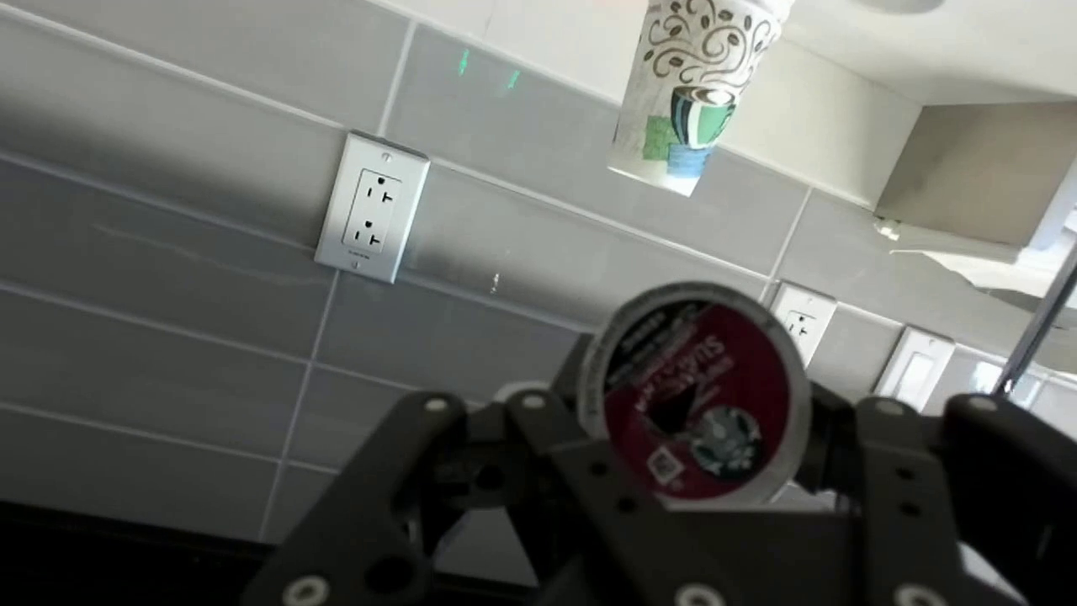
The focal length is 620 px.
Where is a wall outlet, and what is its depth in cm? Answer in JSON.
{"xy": [372, 207], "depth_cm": 52.6}
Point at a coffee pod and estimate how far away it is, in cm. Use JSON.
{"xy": [732, 370], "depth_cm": 13.6}
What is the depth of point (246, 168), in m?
0.502
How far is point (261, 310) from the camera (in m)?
0.535
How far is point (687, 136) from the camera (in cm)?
38.0
